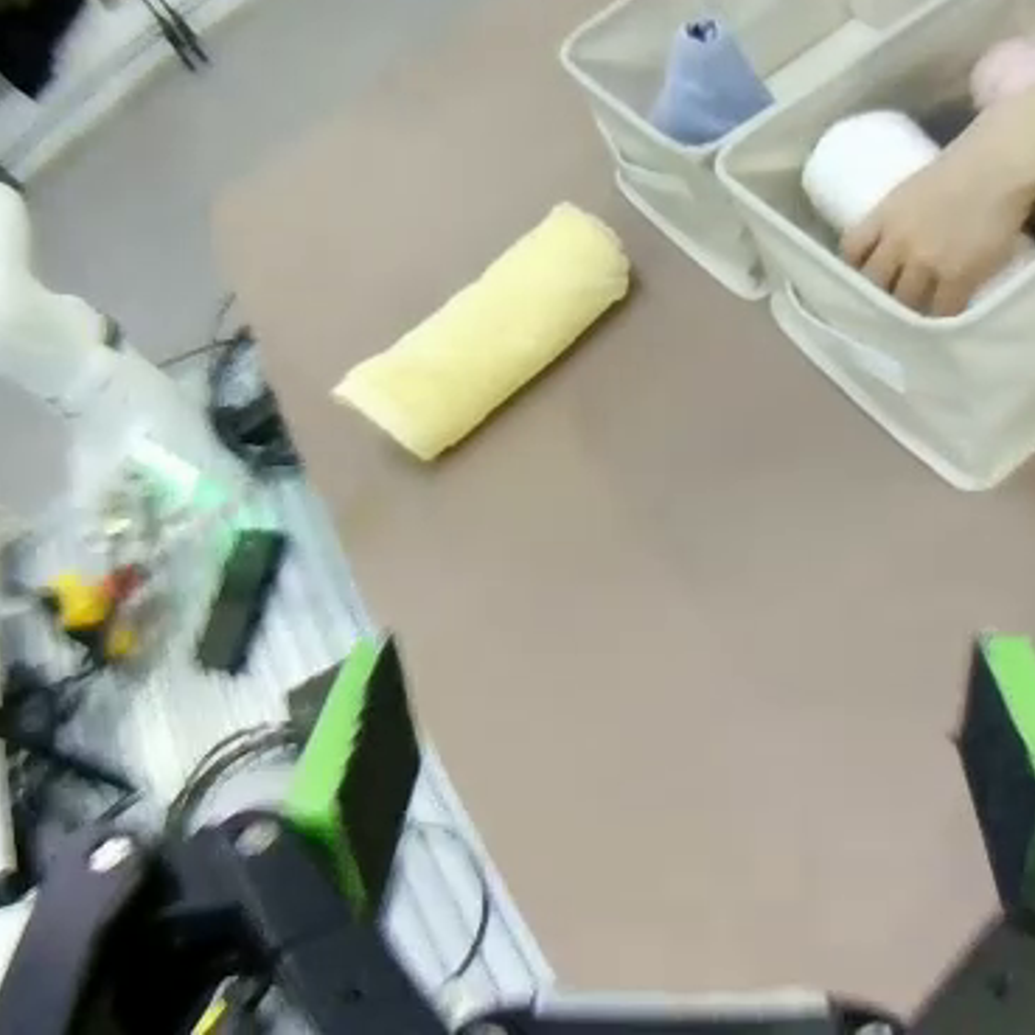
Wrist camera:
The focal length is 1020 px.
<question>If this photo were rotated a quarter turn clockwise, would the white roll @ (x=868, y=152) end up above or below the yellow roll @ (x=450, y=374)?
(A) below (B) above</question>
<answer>(A)</answer>
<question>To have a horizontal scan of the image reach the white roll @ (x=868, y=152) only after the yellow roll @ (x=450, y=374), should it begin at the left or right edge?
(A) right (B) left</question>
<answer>(B)</answer>
